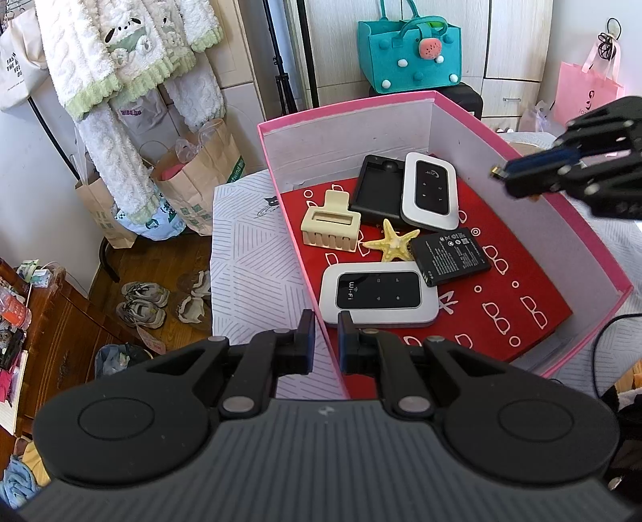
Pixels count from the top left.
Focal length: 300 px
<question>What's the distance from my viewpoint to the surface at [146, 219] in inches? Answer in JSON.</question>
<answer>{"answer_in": 27.5}</answer>
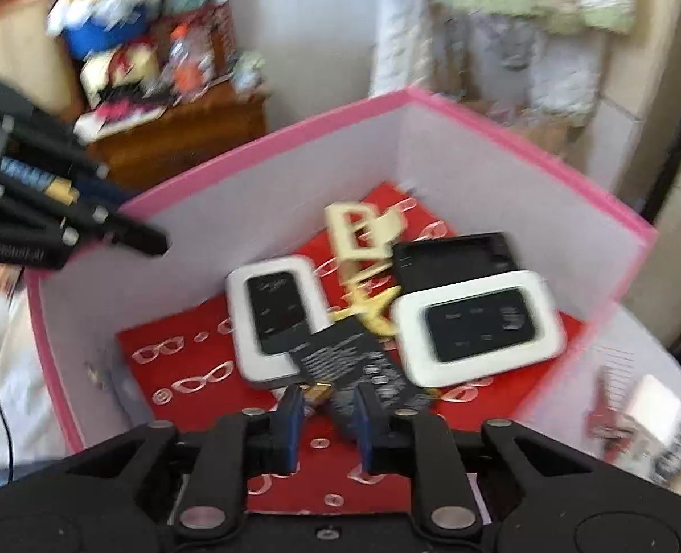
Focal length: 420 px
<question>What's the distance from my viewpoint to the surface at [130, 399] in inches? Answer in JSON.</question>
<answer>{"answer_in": 9.5}</answer>
